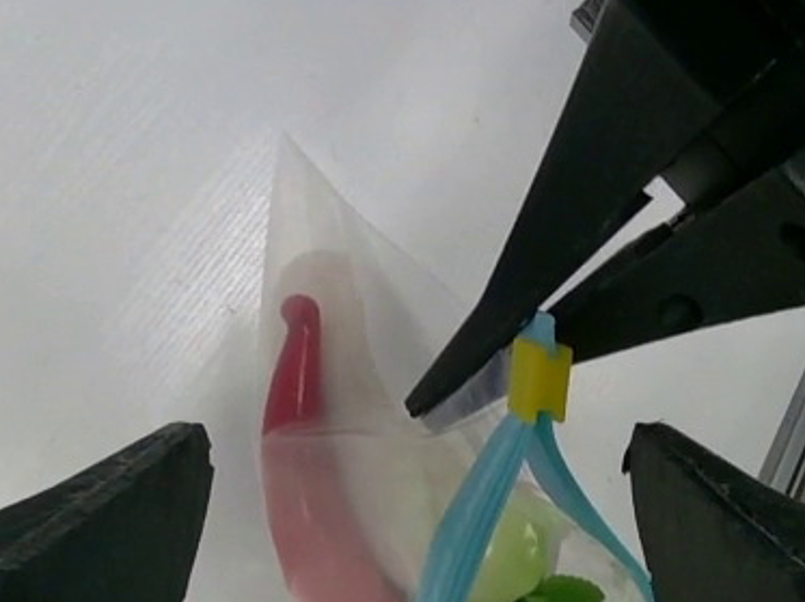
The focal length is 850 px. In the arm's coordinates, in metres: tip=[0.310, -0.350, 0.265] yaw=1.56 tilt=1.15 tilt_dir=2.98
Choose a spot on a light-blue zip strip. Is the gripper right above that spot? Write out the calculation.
Light-blue zip strip: at (471, 518)
Going straight down, the gripper lands at: (330, 480)
Offset right in the picture ~ 0.015 m
Offset up in the picture ~ -0.013 m
Picture right, in the arm's axes = (cos(yaw), sin(yaw)) = (cos(1.56), sin(1.56)) = (0.011, 1.000)
Picture up, in the arm's axes = (-sin(yaw), cos(yaw)) = (-1.000, 0.011)
Move = offset right * picture right + offset up * picture up = 0.015 * (0.011, 1.000) + (-0.013) * (-1.000, 0.011) = (0.013, 0.015) m
Goal = tip + move = (0.310, -0.350) + (0.013, 0.015) = (0.323, -0.335) m
Distance to move = sqrt(0.013**2 + 0.015**2) = 0.01985 m
Lined up (within 0.02 m)? 0.01985 < 0.02, so yes
